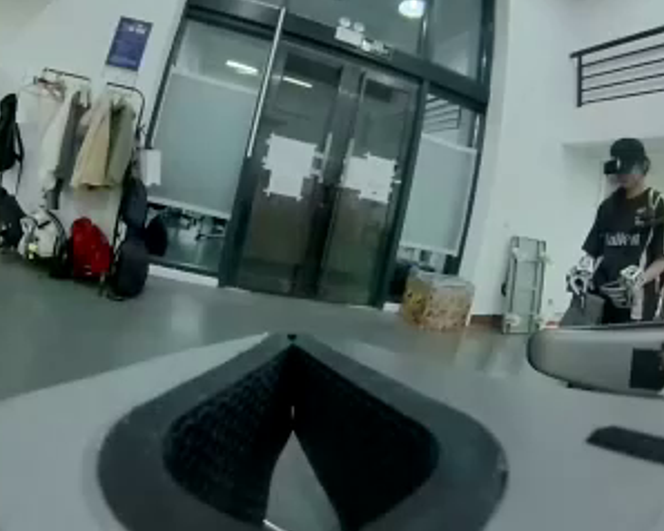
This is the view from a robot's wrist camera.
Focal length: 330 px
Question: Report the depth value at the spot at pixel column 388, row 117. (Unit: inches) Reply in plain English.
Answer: The spot at pixel column 388, row 117 appears at a camera distance of 132.4 in.

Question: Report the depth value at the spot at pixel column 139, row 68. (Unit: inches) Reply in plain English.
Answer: The spot at pixel column 139, row 68 appears at a camera distance of 84.5 in.

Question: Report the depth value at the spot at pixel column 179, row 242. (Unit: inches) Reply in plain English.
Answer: The spot at pixel column 179, row 242 appears at a camera distance of 119.3 in.

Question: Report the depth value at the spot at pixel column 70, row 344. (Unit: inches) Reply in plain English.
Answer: The spot at pixel column 70, row 344 appears at a camera distance of 59.8 in.

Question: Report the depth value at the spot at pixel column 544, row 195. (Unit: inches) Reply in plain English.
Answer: The spot at pixel column 544, row 195 appears at a camera distance of 157.4 in.

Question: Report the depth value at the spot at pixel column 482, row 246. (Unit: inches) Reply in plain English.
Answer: The spot at pixel column 482, row 246 appears at a camera distance of 150.6 in.

